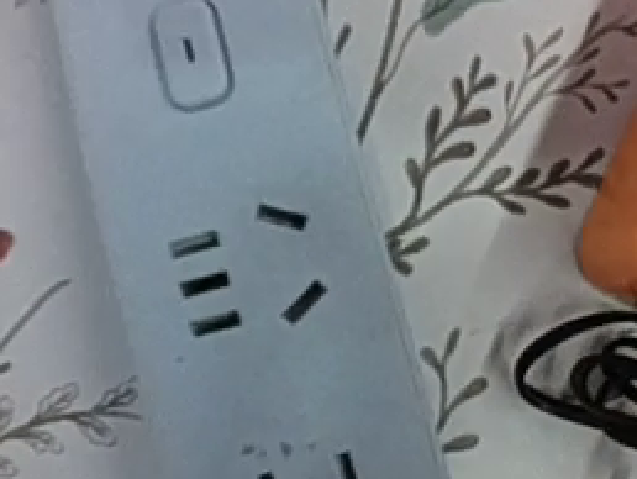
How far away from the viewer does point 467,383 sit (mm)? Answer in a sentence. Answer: Point 467,383 lies at roughly 156 mm from the camera.
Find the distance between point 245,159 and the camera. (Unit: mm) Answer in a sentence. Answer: The estimated depth of point 245,159 from the camera is 131 mm.
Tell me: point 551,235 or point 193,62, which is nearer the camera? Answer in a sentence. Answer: Comparing point 551,235 and point 193,62, the smaller distance from the camera belongs to point 193,62.
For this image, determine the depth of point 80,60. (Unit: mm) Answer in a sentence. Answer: From the lens, point 80,60 is about 133 mm away.
